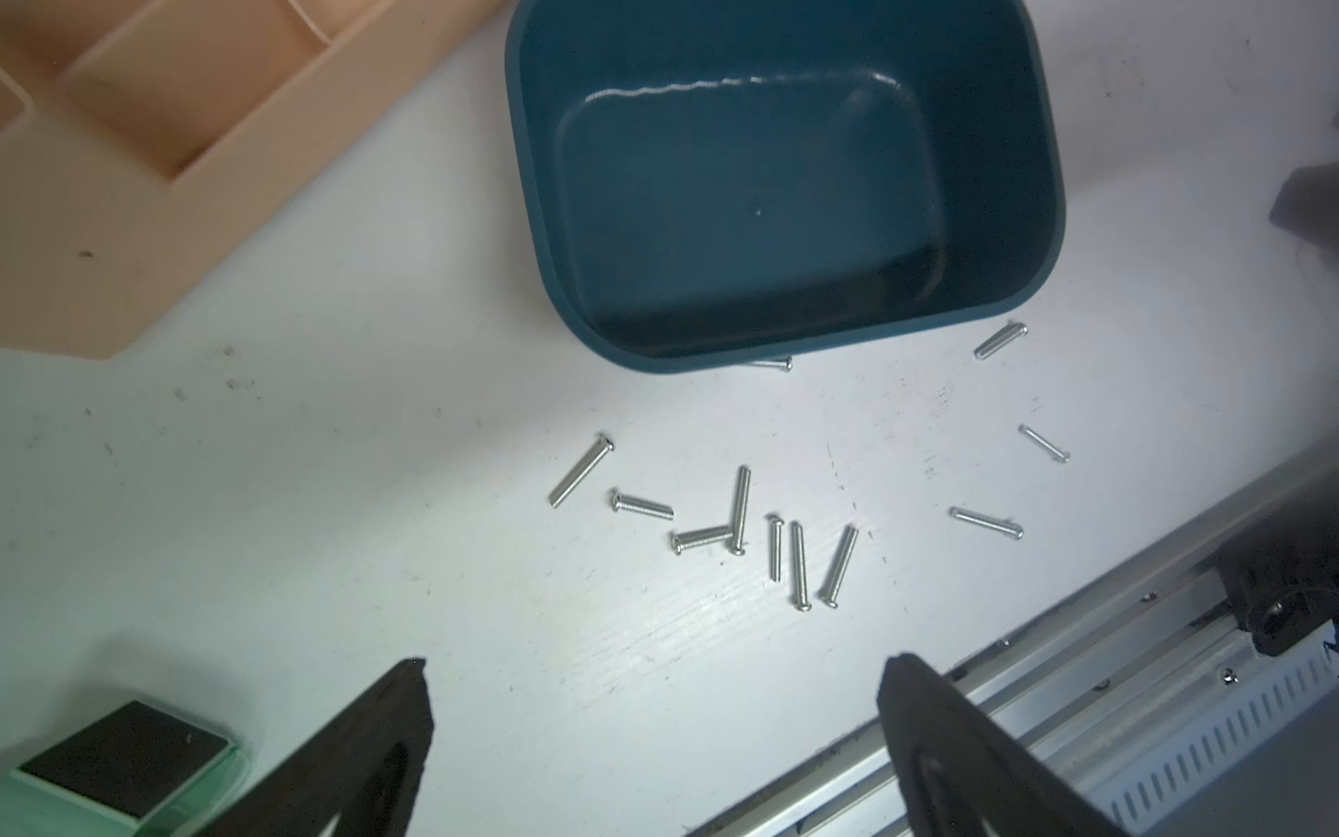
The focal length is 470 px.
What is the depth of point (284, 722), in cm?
22.0
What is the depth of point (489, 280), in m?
0.241
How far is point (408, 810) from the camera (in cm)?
8.6
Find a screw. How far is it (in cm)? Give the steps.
Location: (602, 446)
Opposite edges: (548, 501), (608, 439)
Size in the image = sqrt((608 - 548)^2 + (501 - 439)^2) = 86 px
Real size: about 4.3 cm
Depth = focal length * real size / size in the image = 470 * 4.3 / 86 = 23.5 cm
